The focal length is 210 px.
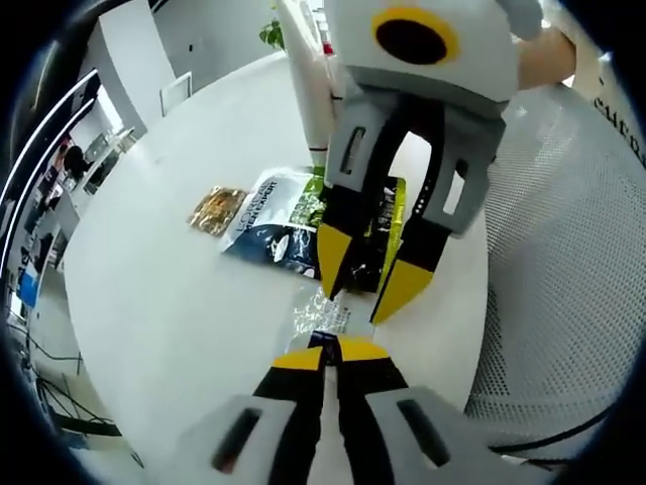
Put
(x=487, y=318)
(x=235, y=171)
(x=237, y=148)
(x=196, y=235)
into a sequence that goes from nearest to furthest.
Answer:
1. (x=487, y=318)
2. (x=196, y=235)
3. (x=235, y=171)
4. (x=237, y=148)

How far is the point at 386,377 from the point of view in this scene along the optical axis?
6.2 centimetres

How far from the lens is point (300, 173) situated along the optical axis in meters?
0.22

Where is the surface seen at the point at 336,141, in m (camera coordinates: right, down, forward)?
(0.005, -0.053, 0.105)

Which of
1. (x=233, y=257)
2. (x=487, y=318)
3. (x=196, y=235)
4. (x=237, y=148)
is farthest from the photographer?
(x=237, y=148)

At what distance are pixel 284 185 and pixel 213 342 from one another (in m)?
0.16

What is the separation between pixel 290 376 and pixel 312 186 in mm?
173

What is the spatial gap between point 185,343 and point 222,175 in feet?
0.69

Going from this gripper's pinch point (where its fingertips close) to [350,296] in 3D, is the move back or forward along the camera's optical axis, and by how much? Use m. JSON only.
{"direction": "forward", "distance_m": 0.024}

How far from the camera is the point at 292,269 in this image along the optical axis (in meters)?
0.16

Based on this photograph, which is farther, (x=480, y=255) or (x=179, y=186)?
(x=179, y=186)

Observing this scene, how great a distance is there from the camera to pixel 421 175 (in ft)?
0.66

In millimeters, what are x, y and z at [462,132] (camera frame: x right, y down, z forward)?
(61, -49, 73)

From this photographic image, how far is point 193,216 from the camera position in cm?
21.9

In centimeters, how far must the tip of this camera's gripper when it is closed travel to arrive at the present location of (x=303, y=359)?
4.0

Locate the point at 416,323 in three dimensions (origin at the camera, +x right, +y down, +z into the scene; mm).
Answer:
(61, 56, 130)

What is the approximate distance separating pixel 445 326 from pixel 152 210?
0.40 metres

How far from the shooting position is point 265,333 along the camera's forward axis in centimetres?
14.1

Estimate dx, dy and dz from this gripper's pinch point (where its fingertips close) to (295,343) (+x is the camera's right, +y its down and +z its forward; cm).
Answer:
(-2.0, 2.0, 1.1)

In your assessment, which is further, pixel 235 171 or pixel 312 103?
pixel 235 171

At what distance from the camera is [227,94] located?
0.53 m

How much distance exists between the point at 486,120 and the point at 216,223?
0.24 m

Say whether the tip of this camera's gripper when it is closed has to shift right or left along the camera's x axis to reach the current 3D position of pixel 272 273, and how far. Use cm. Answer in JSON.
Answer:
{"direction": "left", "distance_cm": 4.2}

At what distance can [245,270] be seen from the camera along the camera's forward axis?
17.1 cm

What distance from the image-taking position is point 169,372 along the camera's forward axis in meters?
0.13

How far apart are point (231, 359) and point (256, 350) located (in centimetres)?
2.4

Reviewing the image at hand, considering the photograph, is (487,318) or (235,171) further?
(235,171)
